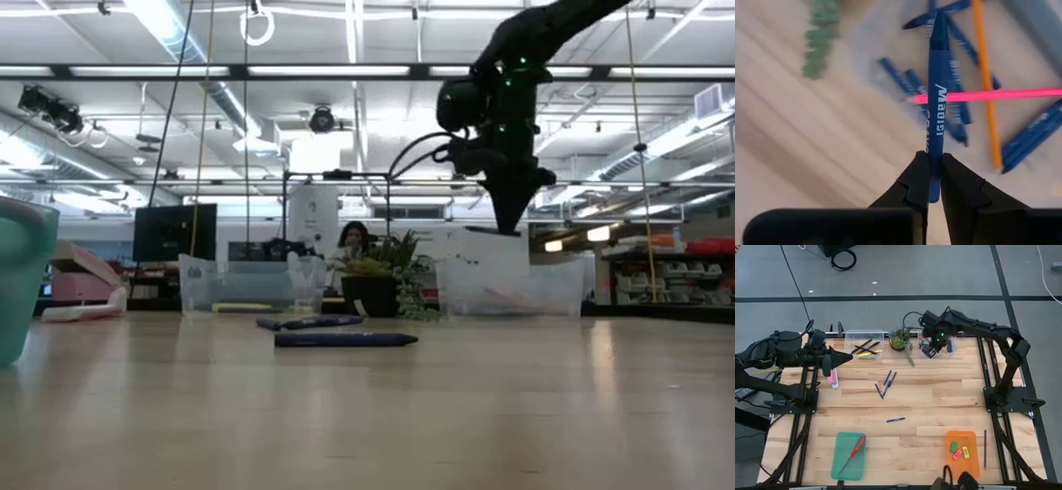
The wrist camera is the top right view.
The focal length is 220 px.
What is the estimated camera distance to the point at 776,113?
220 millimetres

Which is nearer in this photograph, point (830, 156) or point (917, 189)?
point (917, 189)

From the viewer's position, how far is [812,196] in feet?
0.776

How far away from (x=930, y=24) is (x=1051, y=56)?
120 millimetres

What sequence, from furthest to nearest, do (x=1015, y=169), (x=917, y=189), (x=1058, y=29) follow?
1. (x=1015, y=169)
2. (x=1058, y=29)
3. (x=917, y=189)

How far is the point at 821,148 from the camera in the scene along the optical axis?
22.6 cm

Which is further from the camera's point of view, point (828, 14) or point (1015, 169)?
point (1015, 169)

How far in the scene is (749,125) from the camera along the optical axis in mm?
222

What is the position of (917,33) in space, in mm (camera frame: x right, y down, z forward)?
(18, -82, 202)

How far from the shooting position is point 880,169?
0.756 ft

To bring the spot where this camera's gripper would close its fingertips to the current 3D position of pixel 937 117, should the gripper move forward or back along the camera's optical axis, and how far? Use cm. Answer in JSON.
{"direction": "back", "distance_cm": 1.9}

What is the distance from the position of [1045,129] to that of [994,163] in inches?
2.48

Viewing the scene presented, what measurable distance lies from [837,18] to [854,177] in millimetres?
153

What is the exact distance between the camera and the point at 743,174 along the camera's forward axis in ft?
0.761

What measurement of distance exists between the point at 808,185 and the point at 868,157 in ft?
0.224

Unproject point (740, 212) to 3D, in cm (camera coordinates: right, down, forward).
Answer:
(-16.3, 9.4, 24.0)

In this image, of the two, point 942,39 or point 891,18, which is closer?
point 942,39

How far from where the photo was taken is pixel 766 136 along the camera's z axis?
0.224 metres

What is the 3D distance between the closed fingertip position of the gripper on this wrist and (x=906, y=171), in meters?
0.030

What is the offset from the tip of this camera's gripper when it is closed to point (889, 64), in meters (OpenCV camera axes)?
(-0.027, -0.072, 0.098)

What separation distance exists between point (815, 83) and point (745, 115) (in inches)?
2.95

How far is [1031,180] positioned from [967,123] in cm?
10.4

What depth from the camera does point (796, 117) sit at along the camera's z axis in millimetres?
220

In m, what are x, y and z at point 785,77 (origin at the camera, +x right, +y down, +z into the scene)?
(-0.105, -0.042, 0.213)

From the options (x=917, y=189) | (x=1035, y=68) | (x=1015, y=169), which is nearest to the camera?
(x=917, y=189)

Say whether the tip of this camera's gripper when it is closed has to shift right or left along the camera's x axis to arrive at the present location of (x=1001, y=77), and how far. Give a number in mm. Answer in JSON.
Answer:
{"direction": "right", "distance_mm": 82}

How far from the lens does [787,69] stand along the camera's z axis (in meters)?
0.211
